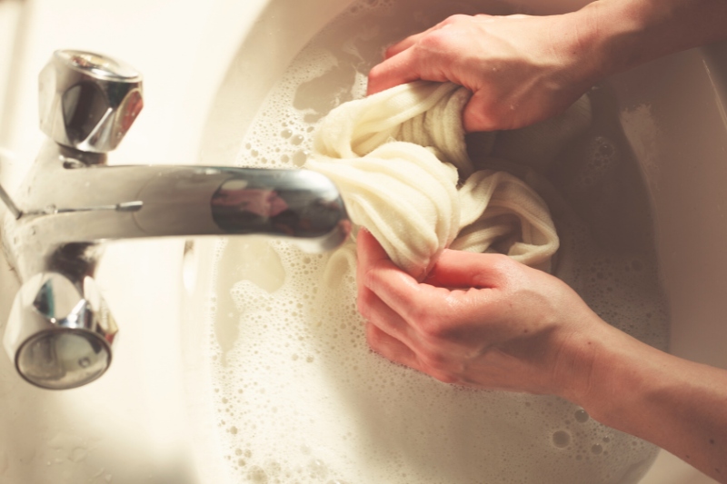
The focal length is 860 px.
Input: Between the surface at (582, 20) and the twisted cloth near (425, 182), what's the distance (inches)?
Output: 5.5
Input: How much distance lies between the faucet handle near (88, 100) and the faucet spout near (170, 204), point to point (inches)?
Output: 2.8
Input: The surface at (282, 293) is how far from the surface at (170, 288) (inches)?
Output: 3.6
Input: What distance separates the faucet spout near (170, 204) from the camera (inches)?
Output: 14.2
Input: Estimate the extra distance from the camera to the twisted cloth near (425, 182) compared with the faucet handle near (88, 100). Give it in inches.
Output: 3.5
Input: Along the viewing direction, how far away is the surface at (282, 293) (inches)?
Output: 21.1
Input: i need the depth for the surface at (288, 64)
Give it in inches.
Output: 22.4
